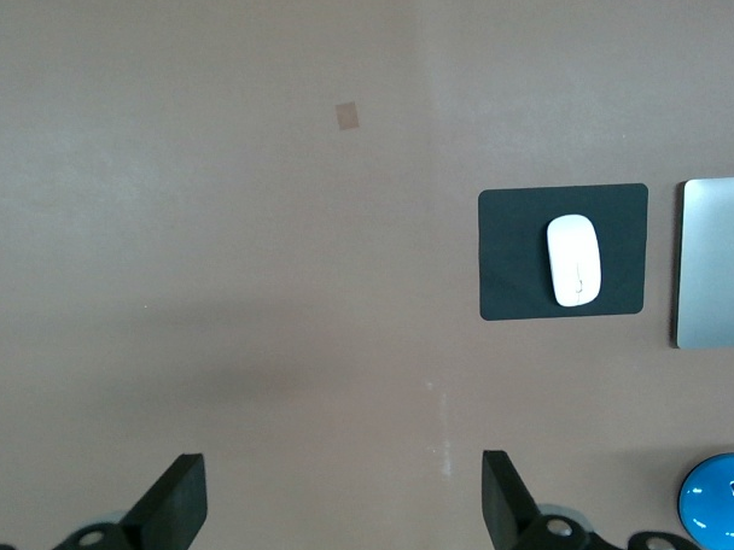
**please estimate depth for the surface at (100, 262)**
It's about 59.0 cm away.

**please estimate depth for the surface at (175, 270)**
It's about 59.0 cm away.

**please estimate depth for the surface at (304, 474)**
It's about 62.7 cm away.

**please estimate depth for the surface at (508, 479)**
It's about 12.5 cm away.

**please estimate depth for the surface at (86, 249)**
It's about 58.8 cm away.

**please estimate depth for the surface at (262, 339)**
It's about 60.0 cm away.

